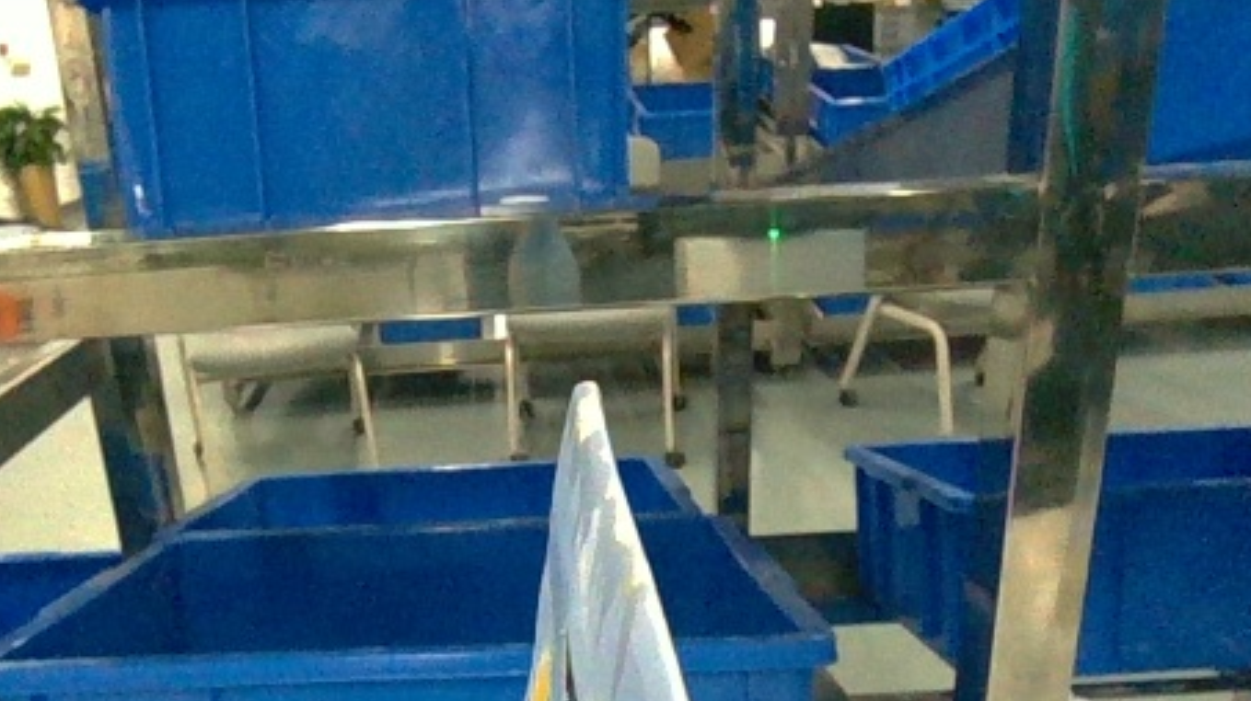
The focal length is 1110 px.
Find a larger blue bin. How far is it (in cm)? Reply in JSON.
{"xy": [313, 89], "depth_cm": 70.3}
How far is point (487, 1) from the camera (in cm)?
68.3
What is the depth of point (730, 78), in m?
1.064
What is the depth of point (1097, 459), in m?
0.452
